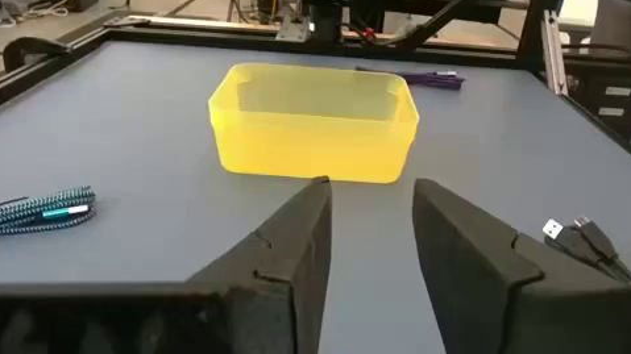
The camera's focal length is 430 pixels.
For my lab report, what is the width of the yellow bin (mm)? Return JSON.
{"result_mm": 182}

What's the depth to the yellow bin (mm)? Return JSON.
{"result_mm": 383}

